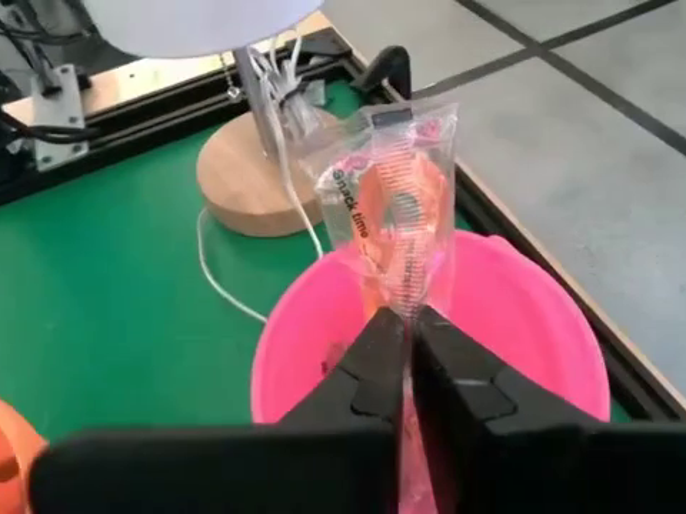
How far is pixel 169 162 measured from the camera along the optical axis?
18.34 inches

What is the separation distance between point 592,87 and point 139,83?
1773 mm

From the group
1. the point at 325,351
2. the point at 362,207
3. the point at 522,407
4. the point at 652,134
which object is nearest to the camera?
the point at 522,407

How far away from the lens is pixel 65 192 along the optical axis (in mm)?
459

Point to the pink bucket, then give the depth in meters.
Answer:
[530,336], 0.224 meters

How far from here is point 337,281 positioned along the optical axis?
239 millimetres

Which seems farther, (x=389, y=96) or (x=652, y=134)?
(x=652, y=134)

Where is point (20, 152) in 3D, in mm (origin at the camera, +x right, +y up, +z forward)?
(-313, 102, 455)

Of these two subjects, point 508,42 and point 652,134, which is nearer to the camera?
point 652,134

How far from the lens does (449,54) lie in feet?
6.530

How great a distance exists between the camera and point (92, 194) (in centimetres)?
45.1

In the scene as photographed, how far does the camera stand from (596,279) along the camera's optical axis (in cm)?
128.0

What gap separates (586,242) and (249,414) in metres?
1.319

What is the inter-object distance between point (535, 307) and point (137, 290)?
0.303m

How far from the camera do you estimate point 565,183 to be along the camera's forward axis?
149.4cm

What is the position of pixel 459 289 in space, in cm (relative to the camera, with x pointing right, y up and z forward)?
(6.4, -1.7, 25.2)

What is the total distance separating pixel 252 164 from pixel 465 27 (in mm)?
2076

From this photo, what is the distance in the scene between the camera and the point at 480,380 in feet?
0.224

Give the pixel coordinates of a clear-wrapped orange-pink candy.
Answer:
(395, 214)
